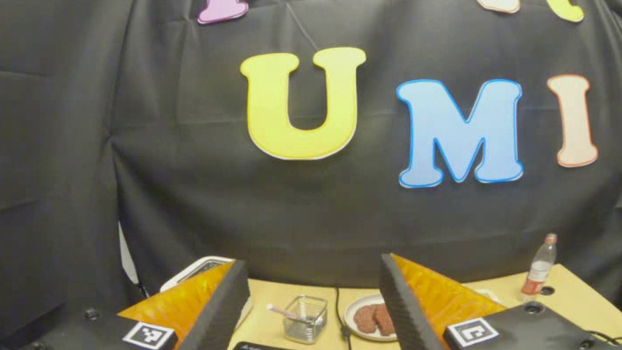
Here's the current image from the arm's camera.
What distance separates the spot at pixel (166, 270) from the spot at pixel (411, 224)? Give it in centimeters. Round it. 90 centimeters.
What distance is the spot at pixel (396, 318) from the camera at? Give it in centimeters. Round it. 11 centimeters.
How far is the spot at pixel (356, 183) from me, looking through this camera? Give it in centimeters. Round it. 77 centimeters.
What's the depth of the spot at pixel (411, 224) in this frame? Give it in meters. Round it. 0.76 meters.
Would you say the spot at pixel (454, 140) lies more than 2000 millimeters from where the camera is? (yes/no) No.
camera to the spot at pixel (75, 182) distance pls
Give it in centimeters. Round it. 66 centimeters.
